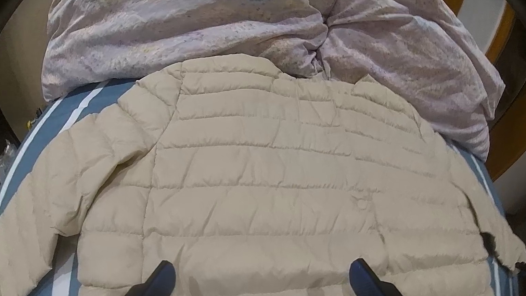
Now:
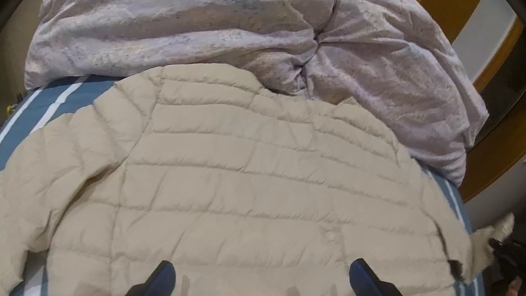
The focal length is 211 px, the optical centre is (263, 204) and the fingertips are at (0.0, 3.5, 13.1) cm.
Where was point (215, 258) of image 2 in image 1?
[248, 227]
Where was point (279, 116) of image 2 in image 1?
[300, 96]
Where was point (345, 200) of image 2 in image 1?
[373, 171]
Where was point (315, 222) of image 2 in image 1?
[346, 191]
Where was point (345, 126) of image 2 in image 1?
[366, 102]
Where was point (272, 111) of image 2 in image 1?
[293, 91]
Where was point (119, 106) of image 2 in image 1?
[144, 100]
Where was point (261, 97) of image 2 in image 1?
[281, 80]
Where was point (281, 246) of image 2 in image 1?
[313, 214]
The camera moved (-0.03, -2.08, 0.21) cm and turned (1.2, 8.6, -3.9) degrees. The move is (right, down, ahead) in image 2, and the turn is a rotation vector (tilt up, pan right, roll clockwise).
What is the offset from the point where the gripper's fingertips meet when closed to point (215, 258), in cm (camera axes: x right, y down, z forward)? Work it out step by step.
Match in image 1: (248, 227)
Lens distortion: too large to triangulate
Depth ≈ 14.7 cm
Right of the camera ≈ -3.5 cm
Down from the camera ≈ 3.9 cm
From the fingertips = (right, down, depth) − fingertips = (-3.5, 3.9, 14.7) − (0.0, 3.5, 13.1) = (-3.5, 0.4, 1.6) cm
Is that point where the fingertips would close? no
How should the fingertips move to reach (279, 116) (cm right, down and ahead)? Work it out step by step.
Match in image 1: (300, 96)
Lens distortion: too large to triangulate
Depth ≈ 25.2 cm
Right of the camera ≈ 2.0 cm
Down from the camera ≈ -11.1 cm
From the fingertips = (right, down, depth) − fingertips = (2.0, -11.1, 25.2) − (0.0, 3.5, 13.1) = (2.0, -14.6, 12.1) cm
Is that point where the fingertips would close? no
